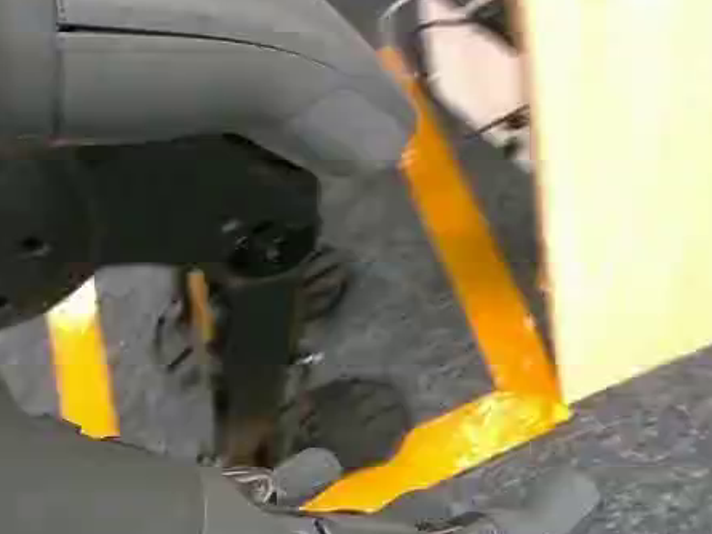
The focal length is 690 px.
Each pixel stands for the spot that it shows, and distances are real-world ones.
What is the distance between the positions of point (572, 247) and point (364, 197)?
0.43 meters

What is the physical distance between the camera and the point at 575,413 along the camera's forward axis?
0.64 m

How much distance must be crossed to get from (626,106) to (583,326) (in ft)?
0.72

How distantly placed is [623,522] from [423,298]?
0.31 m

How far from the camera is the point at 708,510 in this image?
56.3cm

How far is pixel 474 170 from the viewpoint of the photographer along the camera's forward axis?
81.9 centimetres

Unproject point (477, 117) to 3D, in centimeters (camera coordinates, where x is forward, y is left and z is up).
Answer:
(80.2, -14.1, 17.1)

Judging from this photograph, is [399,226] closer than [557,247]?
No

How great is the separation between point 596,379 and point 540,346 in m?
0.10

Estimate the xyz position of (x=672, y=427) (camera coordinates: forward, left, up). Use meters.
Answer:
(0.606, -0.292, -0.148)

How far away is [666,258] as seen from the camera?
47.6 centimetres

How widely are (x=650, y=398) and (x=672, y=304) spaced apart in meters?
0.13

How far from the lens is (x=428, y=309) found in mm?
751

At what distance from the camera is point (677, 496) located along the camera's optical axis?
0.58 m

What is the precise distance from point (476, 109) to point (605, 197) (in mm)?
433

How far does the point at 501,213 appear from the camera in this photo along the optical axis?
79.3cm

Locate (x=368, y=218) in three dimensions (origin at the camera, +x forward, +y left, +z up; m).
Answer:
(0.830, -0.017, 0.057)

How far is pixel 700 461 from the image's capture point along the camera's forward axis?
585 mm

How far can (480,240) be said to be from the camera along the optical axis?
2.551 ft
